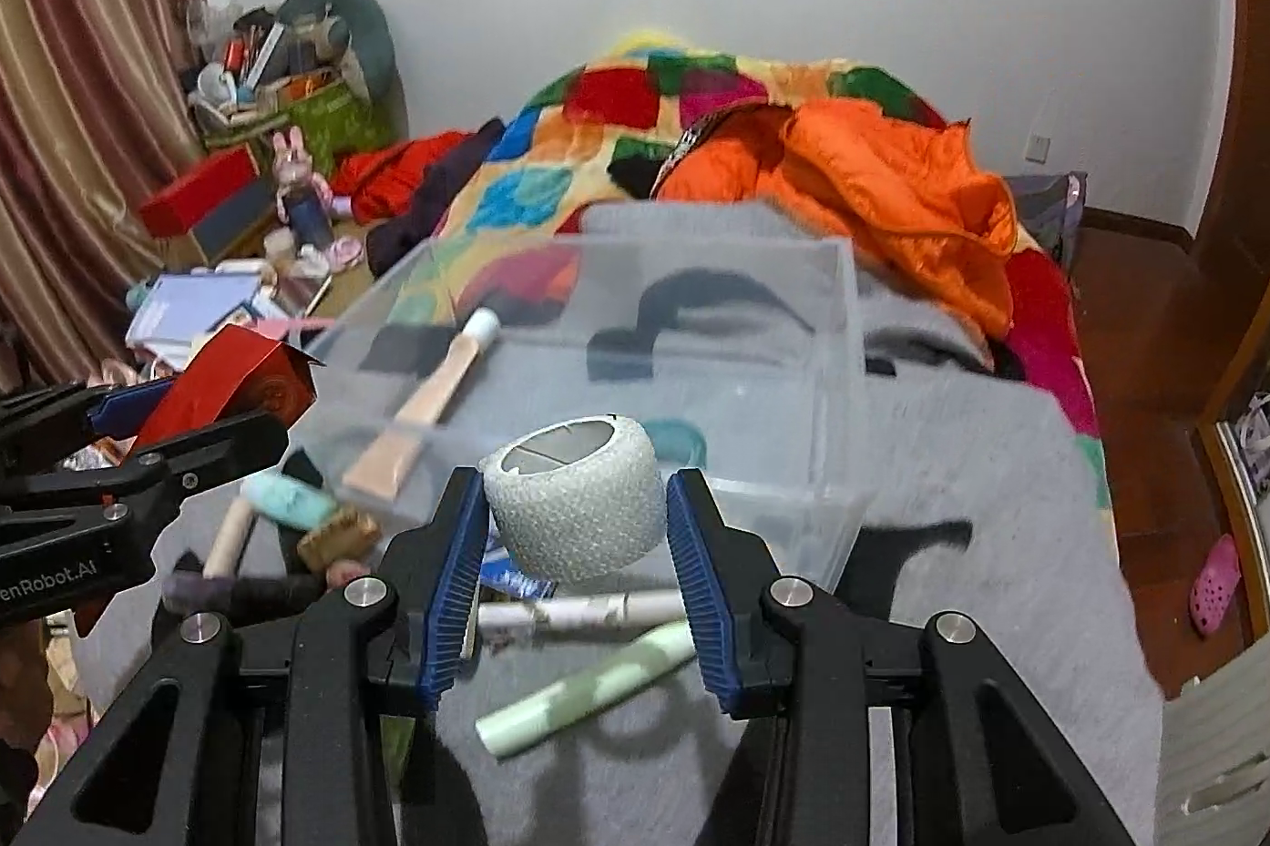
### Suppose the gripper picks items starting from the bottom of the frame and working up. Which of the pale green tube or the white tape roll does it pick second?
the white tape roll

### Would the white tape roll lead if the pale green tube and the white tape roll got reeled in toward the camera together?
yes

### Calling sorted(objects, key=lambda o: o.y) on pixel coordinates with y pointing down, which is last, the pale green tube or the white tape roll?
the pale green tube

